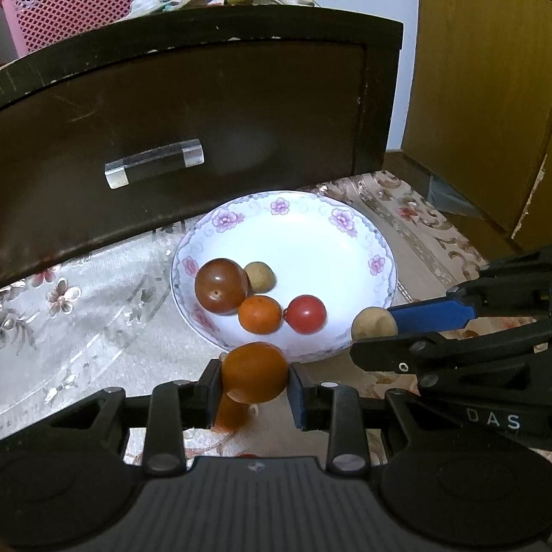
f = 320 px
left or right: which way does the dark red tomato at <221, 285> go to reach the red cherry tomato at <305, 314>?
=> right
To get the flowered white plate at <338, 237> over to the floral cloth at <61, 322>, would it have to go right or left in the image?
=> left
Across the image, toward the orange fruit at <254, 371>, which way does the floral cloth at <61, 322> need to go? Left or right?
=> right
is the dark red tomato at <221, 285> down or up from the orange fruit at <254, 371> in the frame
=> up
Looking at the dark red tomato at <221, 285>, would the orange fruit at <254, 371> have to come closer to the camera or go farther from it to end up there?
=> farther
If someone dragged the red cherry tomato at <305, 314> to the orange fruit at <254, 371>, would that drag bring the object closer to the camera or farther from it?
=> closer
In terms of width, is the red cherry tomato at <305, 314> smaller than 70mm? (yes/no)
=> Yes.
